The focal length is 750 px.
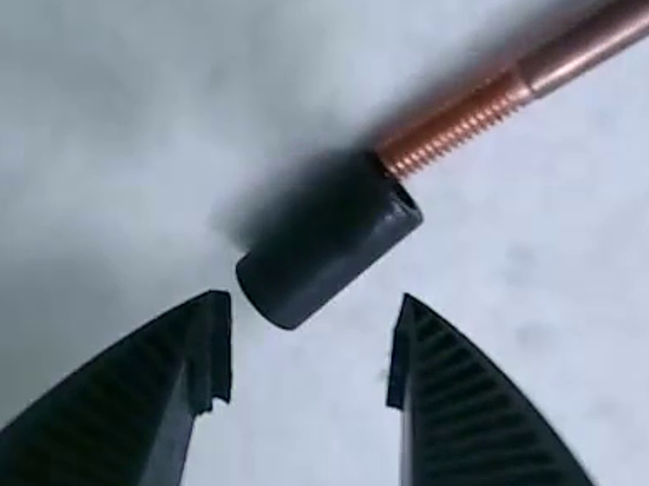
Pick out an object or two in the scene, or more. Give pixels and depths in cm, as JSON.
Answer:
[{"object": "long copper bolt", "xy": [599, 22], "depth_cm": 13.5}, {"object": "short black tube sleeve", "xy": [328, 236], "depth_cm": 14.8}]

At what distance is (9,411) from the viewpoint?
0.179 metres

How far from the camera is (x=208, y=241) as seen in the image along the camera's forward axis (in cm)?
15.9

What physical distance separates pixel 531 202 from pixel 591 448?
6.5 centimetres

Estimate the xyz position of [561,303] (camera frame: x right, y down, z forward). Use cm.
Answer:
(5.0, 1.3, 16.5)

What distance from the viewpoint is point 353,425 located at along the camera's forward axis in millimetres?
180

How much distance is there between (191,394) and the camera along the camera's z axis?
121 millimetres

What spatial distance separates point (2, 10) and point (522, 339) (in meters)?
0.127

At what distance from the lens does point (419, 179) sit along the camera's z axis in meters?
0.153

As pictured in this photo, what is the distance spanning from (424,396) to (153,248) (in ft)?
0.247

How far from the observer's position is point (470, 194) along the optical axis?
6.09 inches

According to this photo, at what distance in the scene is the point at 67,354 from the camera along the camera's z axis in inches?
6.78

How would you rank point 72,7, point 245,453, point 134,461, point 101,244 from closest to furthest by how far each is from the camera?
1. point 134,461
2. point 72,7
3. point 101,244
4. point 245,453

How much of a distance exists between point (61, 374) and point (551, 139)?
120mm

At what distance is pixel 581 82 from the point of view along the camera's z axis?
0.145 m

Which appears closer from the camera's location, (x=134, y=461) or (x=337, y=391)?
(x=134, y=461)

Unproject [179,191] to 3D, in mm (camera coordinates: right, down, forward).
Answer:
(-30, -11, 154)

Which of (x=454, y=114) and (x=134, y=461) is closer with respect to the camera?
(x=134, y=461)
